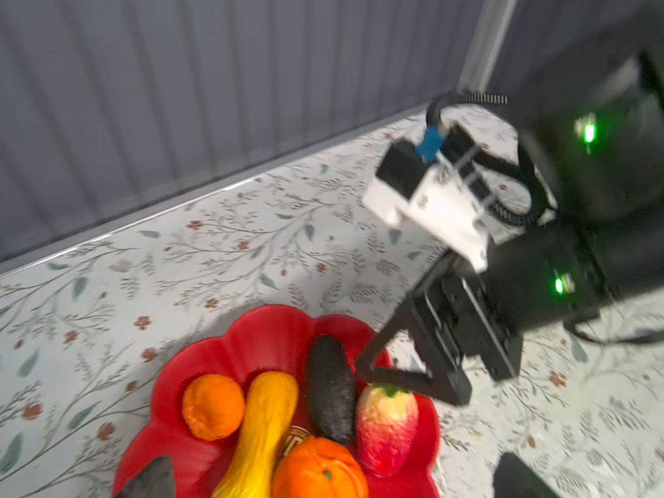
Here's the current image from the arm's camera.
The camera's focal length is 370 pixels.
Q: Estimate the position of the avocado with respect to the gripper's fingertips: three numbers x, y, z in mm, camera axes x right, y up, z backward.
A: [-1, -45, -243]
